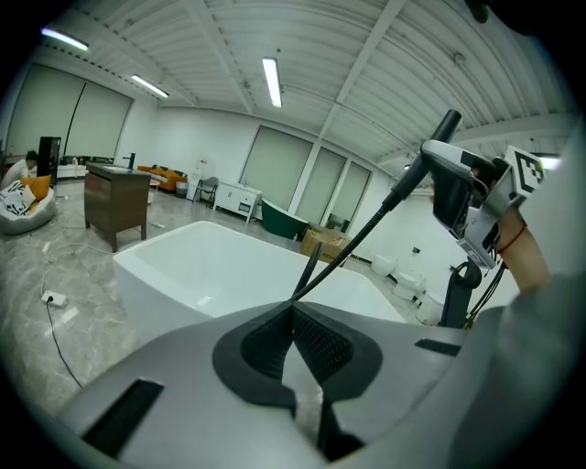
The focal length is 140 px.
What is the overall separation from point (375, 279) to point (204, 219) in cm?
403.3

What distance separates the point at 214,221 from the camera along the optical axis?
8.672 ft

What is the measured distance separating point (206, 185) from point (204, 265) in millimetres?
3349

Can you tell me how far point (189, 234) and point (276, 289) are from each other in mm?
735

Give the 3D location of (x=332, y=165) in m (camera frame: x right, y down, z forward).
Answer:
(1.110, -1.912, 3.510)

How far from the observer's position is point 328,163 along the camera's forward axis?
11.478 feet

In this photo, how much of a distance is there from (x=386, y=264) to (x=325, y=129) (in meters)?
3.66

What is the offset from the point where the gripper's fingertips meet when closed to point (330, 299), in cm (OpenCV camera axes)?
(31.2, 49.9, 98.6)

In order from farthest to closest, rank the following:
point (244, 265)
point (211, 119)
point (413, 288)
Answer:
1. point (211, 119)
2. point (413, 288)
3. point (244, 265)

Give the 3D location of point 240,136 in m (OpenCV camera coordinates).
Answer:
(-1.451, -2.742, 3.241)

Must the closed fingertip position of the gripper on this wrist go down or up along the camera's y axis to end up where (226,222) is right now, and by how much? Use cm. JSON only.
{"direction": "up", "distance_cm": 32.5}

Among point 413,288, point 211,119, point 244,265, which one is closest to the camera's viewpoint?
point 244,265

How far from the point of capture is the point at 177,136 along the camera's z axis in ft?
10.00

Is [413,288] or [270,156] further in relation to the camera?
[270,156]

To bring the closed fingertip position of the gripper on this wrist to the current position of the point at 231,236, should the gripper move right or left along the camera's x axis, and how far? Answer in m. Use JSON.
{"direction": "left", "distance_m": 0.465}

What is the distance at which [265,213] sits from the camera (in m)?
3.22

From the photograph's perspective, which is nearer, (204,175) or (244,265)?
(244,265)

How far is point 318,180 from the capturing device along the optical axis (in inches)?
142.16

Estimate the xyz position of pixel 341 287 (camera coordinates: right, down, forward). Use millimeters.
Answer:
(416, 445, 1089)

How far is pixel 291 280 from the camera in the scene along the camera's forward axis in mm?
1058

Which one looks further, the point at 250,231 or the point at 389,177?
the point at 389,177

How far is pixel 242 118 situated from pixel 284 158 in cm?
172.2

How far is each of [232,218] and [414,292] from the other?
454.2 cm

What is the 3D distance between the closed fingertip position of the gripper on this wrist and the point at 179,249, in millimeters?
849

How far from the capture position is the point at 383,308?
2.389ft

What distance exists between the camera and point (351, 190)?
364.1cm

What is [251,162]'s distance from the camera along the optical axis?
3.50m
